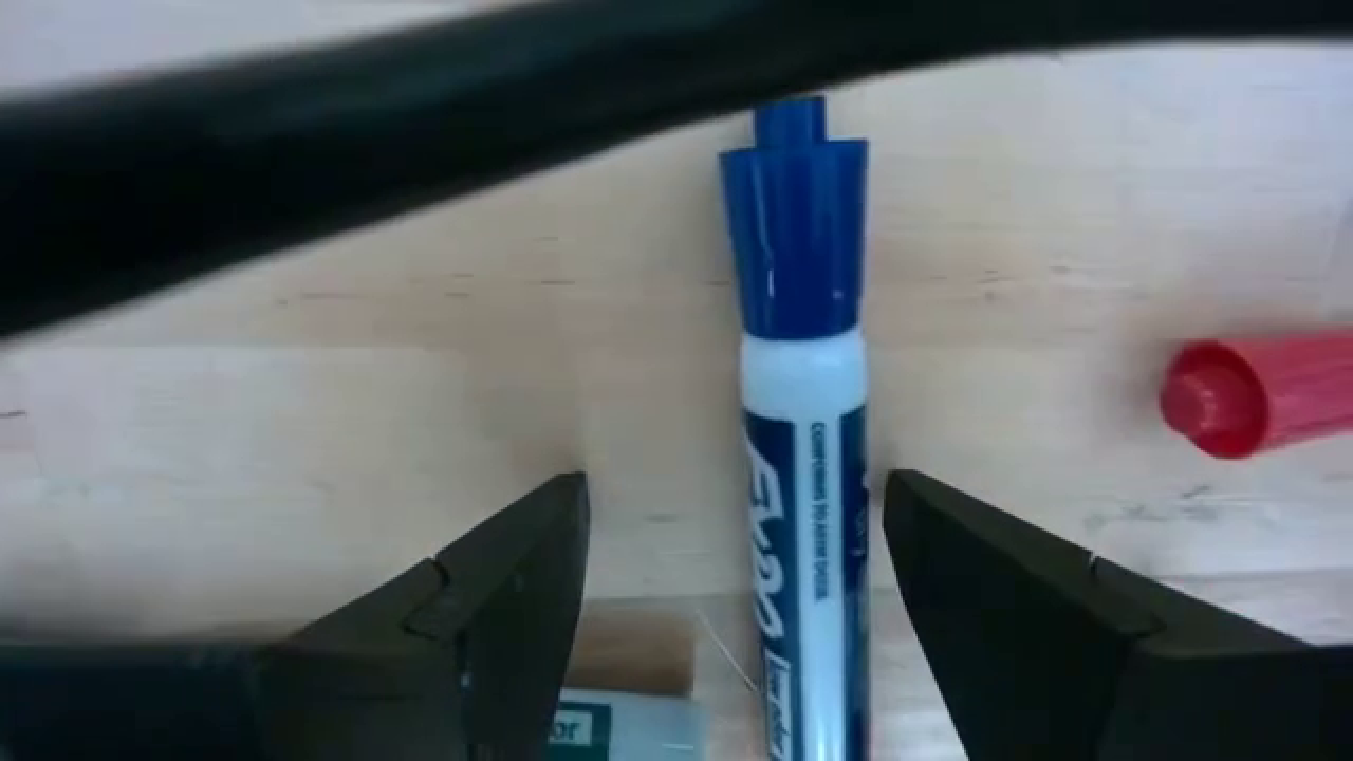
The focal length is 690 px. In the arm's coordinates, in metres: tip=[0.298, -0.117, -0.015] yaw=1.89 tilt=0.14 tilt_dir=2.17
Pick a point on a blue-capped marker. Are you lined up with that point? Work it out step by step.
Blue-capped marker: pixel (800, 466)
Where the gripper would land: (744, 506)
Error right in the picture ≈ 0.004 m
Error up in the picture ≈ 0.013 m
Picture right, in the arm's axes = (cos(yaw), sin(yaw)) = (cos(1.89), sin(1.89)) = (-0.314, 0.949)
Picture up, in the arm's axes = (-sin(yaw), cos(yaw)) = (-0.949, -0.314)
Move = error right × picture right + error up × picture up = 0.004 × (-0.314, 0.949) + 0.013 × (-0.949, -0.314) = (-0.014, 0.000) m
Target = tip + move = (0.298, -0.117) + (-0.014, 0.000) = (0.284, -0.117) m
Length of the move = √((-0.014)² + 0.000²) = 0.014 m
Lined up (within 0.02 m)? 0.014 < 0.02, so yes
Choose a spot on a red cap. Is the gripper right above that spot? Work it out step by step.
Red cap: pixel (1252, 396)
Where the gripper would land: (744, 506)
Error right in the picture ≈ 0.069 m
Error up in the picture ≈ 0.020 m
Picture right, in the arm's axes = (cos(yaw), sin(yaw)) = (cos(1.89), sin(1.89)) = (-0.314, 0.949)
Picture up, in the arm's axes = (-sin(yaw), cos(yaw)) = (-0.949, -0.314)
Move = error right × picture right + error up × picture up = 0.069 × (-0.314, 0.949) + 0.020 × (-0.949, -0.314) = (-0.041, 0.059) m
Target = tip + move = (0.298, -0.117) + (-0.041, 0.059) = (0.257, -0.058) m
Length of the move = √((-0.041)² + 0.059²) = 0.072 m
Lined up (within 0.02 m)? 0.072 ≥ 0.02, so no
